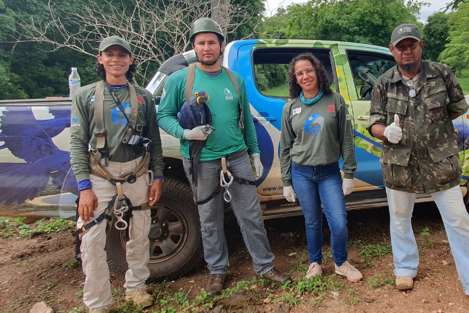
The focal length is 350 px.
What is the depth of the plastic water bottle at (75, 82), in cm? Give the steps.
Edges: (71, 67), (72, 98)
Real size ≈ 28.9 cm
Size in the image = √((72 − 71)² + (98 − 67)²) = 31 px
Distance = focal length × real size / size in the image = 350 × 28.9 / 31 = 326.3 cm
